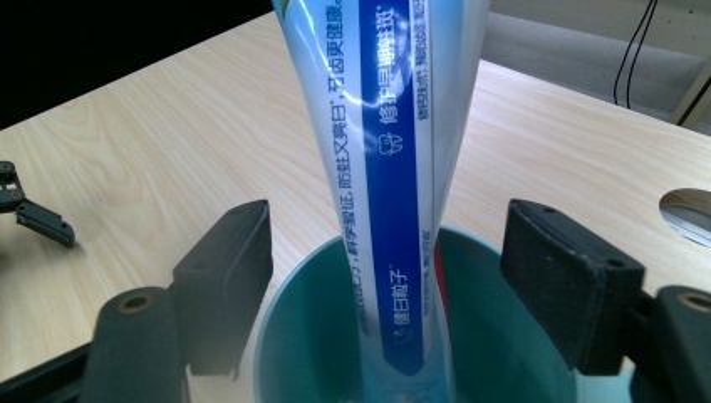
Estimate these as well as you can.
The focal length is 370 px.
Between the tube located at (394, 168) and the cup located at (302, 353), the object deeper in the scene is the cup.
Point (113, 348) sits 52 mm from the camera.
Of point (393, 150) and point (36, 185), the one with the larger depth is point (36, 185).
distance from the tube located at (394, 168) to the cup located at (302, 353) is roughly 82 mm
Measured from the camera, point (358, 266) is 88 mm away.
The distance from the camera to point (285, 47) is 456 mm.
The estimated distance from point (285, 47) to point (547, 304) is 453 mm.
